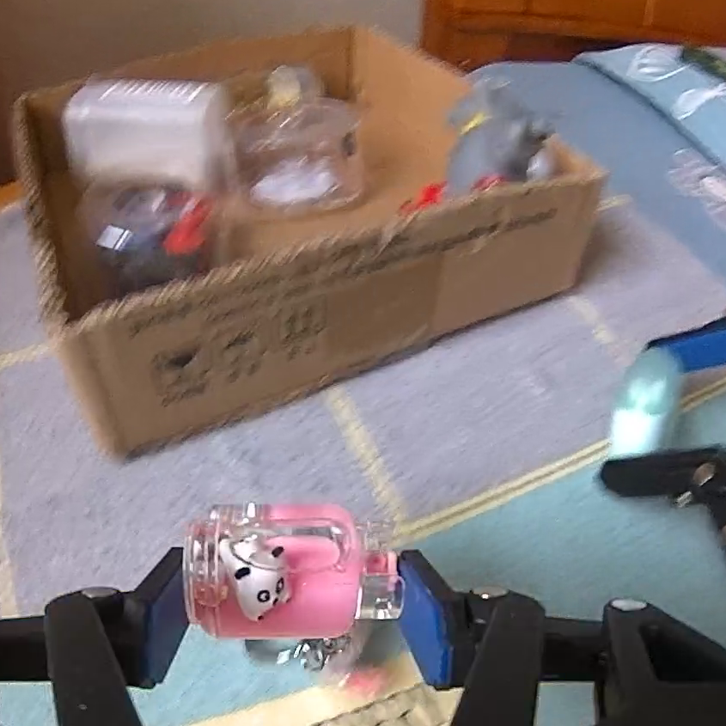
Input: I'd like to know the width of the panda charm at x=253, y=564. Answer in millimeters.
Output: approx. 13 mm
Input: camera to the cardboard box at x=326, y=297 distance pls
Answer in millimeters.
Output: approx. 241 mm
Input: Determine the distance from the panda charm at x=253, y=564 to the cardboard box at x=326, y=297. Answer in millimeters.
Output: approx. 131 mm
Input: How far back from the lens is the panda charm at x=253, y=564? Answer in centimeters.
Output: approx. 13.6 cm
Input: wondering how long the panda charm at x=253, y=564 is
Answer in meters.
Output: approx. 0.018 m
